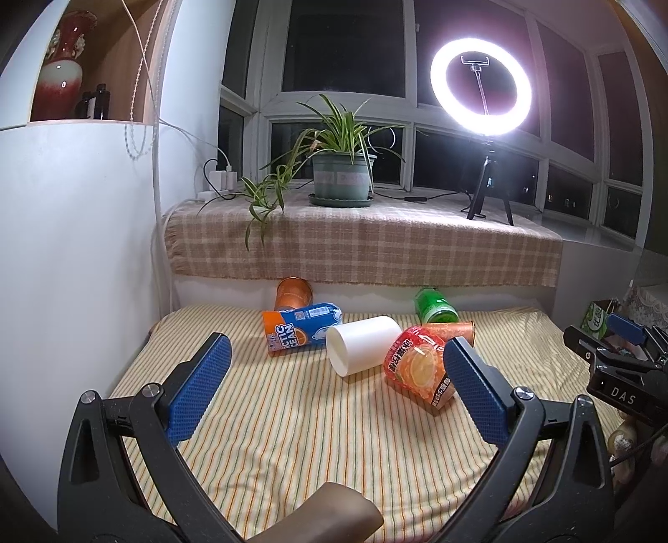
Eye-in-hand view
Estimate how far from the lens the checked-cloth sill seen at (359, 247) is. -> 47.1 centimeters, roughly.
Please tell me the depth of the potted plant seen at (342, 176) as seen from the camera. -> Maybe 51.9 centimeters.
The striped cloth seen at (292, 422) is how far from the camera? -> Roughly 26.6 centimeters from the viewpoint.
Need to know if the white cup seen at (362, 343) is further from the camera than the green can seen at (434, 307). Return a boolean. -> False
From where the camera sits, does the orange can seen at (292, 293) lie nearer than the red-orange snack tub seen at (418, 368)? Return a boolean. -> False
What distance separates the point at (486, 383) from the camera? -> Around 6.9 centimeters.
